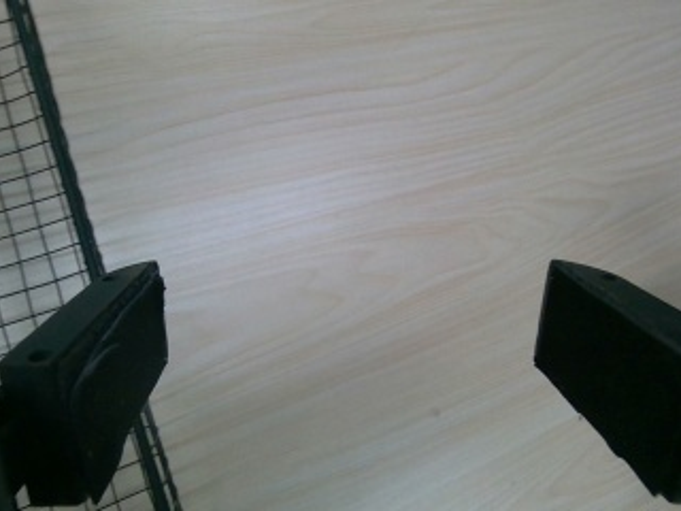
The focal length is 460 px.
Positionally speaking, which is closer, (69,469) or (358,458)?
(69,469)

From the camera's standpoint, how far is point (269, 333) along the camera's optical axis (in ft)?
0.89

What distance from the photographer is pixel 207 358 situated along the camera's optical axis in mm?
256

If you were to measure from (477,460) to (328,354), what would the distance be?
120mm

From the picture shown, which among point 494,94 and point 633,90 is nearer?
point 494,94

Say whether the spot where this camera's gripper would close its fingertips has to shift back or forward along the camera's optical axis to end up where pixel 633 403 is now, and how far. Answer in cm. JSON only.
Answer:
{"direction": "back", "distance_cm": 3.8}

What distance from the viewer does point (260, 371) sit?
265 millimetres

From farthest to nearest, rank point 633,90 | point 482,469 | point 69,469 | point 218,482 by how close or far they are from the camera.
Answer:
point 633,90
point 482,469
point 218,482
point 69,469

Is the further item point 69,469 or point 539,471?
point 539,471

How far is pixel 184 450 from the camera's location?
244 mm

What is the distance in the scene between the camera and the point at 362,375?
0.28 metres

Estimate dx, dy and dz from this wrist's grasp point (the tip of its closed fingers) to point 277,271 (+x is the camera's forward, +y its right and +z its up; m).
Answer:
(0.164, -0.040, -0.002)

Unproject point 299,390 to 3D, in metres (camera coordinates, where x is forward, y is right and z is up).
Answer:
(0.270, -0.025, -0.079)

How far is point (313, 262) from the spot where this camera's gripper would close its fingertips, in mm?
173

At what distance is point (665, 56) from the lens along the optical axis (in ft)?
1.41

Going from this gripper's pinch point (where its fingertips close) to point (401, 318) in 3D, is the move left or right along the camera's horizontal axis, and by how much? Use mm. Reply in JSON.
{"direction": "right", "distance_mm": 37}

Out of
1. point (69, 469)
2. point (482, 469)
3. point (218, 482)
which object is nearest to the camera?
point (69, 469)

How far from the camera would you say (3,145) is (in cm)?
23.8

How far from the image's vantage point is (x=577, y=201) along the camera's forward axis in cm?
36.7

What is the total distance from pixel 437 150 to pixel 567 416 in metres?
0.20

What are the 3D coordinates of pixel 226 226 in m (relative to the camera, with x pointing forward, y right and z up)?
(0.271, -0.068, 0.017)

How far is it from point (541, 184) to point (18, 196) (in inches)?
13.66

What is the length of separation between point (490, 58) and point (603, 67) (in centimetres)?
11.2

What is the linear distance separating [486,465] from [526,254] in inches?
5.76

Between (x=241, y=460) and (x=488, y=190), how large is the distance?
0.24m

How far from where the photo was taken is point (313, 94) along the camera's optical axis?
0.30m

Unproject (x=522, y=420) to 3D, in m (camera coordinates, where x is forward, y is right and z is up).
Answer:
(0.317, 0.121, -0.110)
